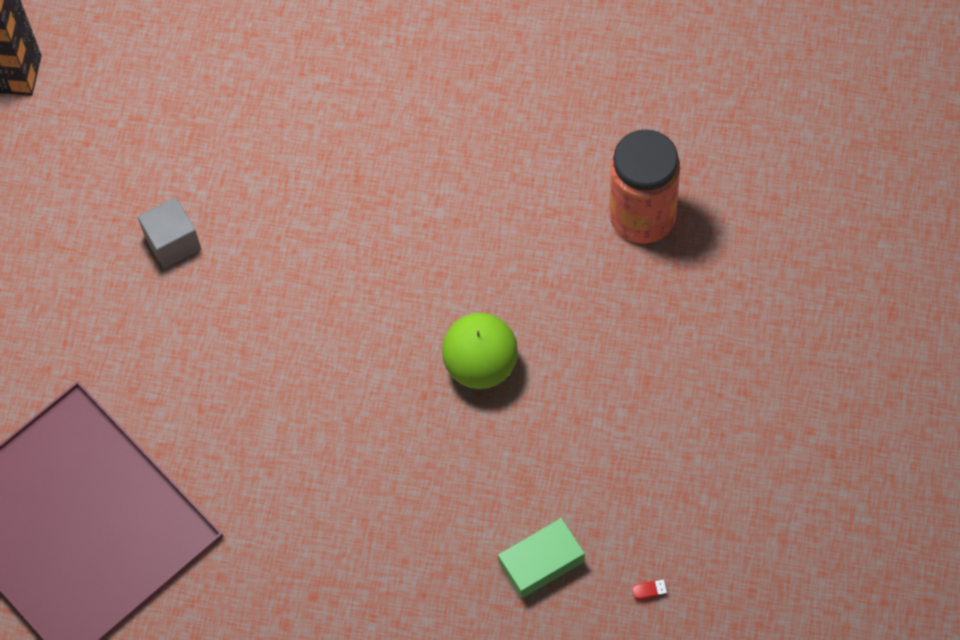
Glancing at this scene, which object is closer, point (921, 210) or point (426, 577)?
point (426, 577)

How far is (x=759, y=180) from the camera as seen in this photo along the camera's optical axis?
103.04 inches

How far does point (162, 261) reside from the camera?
258.2 centimetres

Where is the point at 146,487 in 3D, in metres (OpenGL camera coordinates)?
(-0.347, -0.174, -2.484)

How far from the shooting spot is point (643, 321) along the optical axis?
2.549 m

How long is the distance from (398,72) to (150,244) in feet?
1.136

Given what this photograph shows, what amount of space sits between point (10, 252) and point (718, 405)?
2.587 feet

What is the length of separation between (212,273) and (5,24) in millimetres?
347

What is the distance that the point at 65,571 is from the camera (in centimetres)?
244.7

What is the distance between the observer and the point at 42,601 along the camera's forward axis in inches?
95.84

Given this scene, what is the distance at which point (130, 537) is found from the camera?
2461 mm

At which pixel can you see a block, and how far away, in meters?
(541, 558), 2.411 meters

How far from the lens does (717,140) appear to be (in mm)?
2641

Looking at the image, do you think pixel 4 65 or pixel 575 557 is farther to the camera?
pixel 4 65

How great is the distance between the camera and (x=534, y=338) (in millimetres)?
2545

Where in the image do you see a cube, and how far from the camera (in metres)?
(169, 232), 2.563 metres

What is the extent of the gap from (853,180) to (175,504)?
81.3 centimetres

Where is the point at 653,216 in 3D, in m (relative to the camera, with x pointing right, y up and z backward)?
(0.184, 0.110, -2.529)
